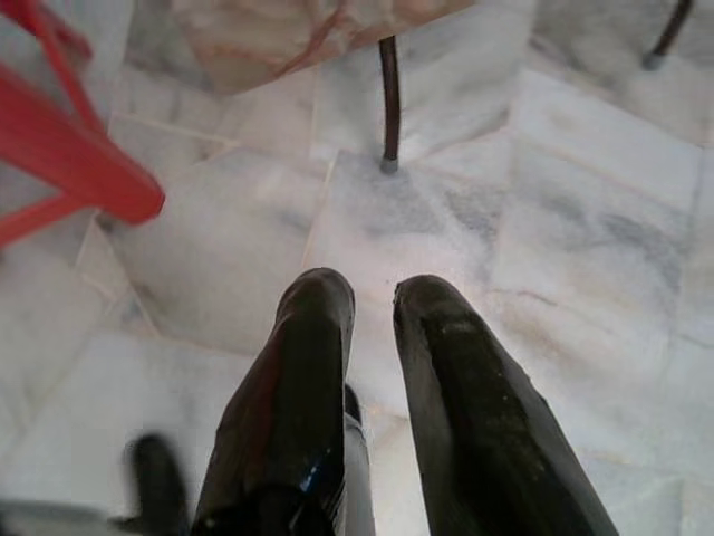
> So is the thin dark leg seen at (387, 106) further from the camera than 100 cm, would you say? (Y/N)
N
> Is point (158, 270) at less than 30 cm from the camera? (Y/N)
N
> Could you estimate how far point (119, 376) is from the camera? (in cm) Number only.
63
